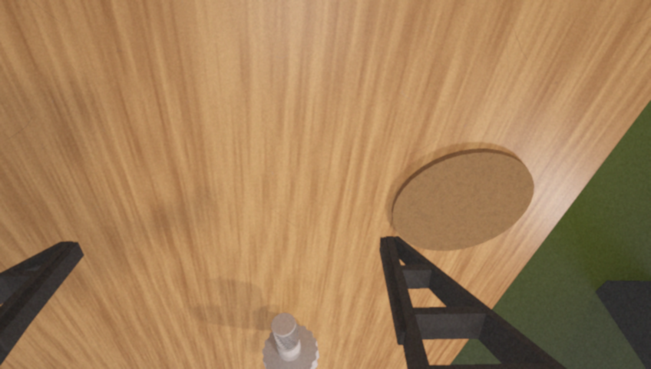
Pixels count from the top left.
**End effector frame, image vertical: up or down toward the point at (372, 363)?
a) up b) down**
b

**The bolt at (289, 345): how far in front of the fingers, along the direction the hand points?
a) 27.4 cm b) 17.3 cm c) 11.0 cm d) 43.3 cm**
c

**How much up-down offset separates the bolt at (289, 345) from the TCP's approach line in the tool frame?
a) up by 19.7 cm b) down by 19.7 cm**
b

